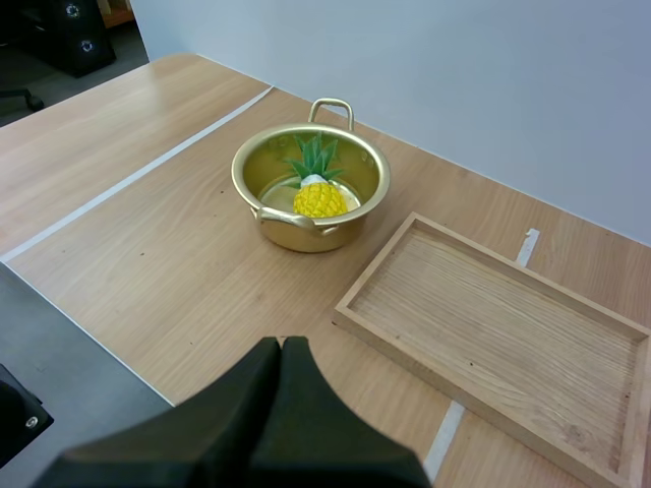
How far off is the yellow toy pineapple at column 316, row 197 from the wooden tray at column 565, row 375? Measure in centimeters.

28 cm

